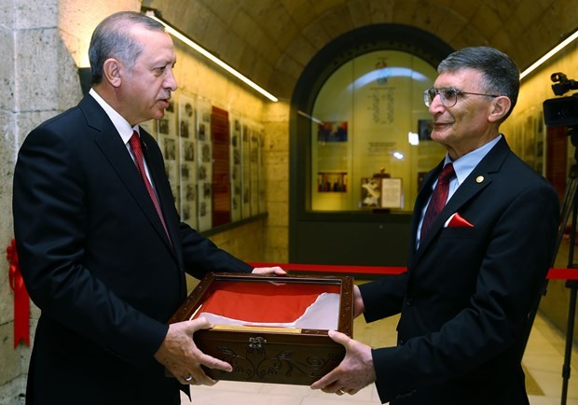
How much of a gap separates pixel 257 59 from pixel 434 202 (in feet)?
21.9

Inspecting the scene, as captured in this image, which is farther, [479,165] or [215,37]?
[215,37]

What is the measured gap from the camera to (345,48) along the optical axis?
9297 millimetres

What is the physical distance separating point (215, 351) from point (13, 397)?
2.72 m

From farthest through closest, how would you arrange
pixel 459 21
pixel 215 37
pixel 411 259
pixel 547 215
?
pixel 459 21, pixel 215 37, pixel 411 259, pixel 547 215

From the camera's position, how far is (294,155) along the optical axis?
9.37m

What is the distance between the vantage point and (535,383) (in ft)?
15.3

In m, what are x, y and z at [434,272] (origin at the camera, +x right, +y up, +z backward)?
(0.53, -0.25, -1.93)

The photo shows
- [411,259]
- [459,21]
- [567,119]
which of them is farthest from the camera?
[459,21]

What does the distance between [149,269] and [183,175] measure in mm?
3960

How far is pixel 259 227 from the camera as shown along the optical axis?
9.17m

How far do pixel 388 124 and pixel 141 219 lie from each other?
26.1 feet

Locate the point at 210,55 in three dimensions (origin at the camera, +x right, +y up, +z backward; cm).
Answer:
(-88, 164, -594)

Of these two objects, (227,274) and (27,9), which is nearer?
(227,274)

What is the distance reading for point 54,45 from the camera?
3.57 metres

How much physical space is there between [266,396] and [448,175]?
2.88 m

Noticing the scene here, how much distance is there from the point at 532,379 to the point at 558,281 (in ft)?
6.67

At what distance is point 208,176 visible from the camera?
661 cm

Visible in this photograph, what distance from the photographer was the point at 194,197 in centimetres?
618

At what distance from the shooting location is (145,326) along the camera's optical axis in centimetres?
176

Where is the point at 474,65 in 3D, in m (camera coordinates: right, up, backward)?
(0.70, 0.51, -2.01)

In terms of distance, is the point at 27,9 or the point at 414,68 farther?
the point at 414,68

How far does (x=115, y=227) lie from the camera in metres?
1.89
